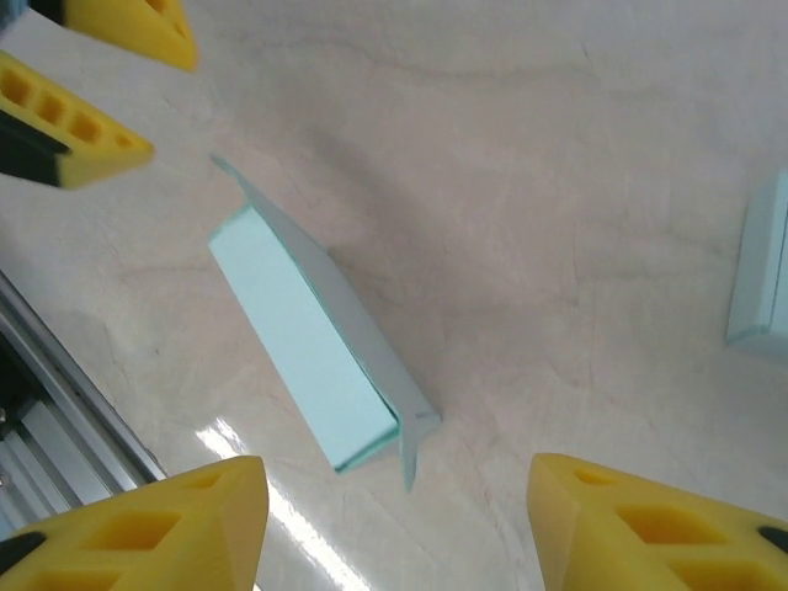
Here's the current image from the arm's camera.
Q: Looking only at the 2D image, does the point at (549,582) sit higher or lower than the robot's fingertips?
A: Lower
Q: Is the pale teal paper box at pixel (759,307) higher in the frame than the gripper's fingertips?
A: Yes
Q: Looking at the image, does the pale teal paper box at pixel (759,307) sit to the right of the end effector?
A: Yes
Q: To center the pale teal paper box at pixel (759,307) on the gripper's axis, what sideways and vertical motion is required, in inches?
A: right by 8.0 and down by 2.0
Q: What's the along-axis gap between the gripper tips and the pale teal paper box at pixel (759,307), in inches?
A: 6.7
